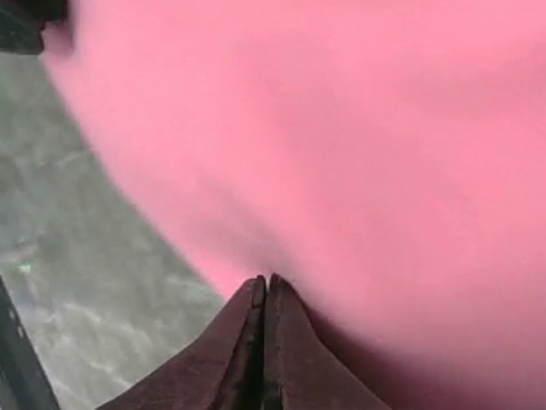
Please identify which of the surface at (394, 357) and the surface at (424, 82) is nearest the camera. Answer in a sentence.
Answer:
The surface at (424, 82) is nearer.
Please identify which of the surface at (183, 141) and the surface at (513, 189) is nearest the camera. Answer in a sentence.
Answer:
The surface at (513, 189) is nearer.
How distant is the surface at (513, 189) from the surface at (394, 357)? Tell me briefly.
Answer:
approx 4.4 cm
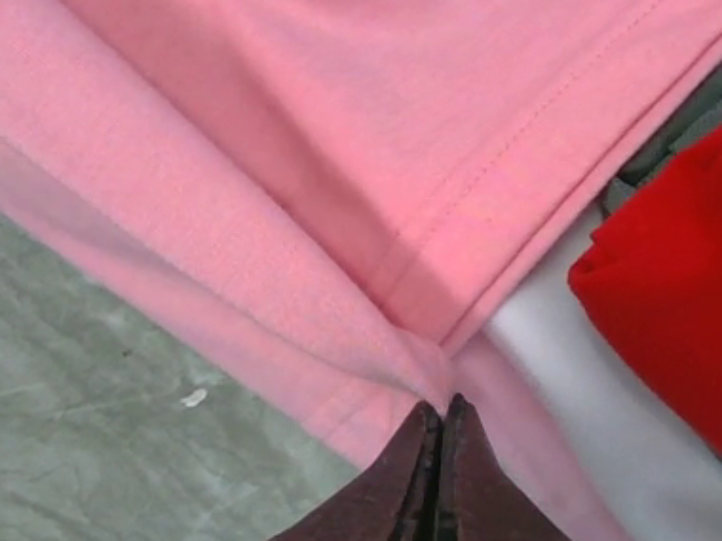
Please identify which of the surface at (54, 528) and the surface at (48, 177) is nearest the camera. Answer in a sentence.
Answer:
The surface at (48, 177) is nearer.
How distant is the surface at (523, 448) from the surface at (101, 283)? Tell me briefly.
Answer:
approx 11.5 cm
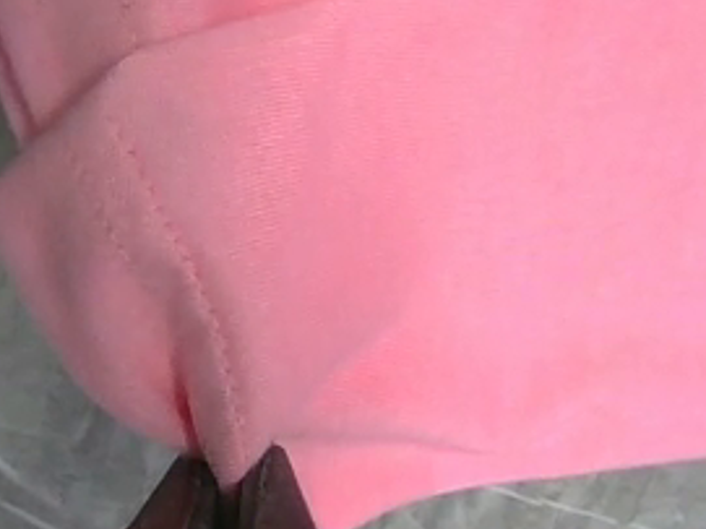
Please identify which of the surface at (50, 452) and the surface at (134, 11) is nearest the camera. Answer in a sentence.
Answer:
The surface at (134, 11) is nearer.
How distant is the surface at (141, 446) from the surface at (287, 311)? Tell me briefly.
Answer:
approx 4.4 cm
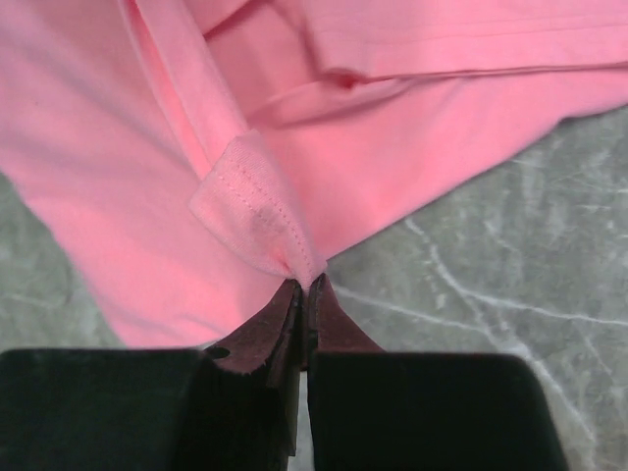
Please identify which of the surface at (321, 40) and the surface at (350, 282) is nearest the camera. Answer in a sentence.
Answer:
The surface at (321, 40) is nearer.
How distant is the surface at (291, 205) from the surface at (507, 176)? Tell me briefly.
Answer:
approx 13.3 cm
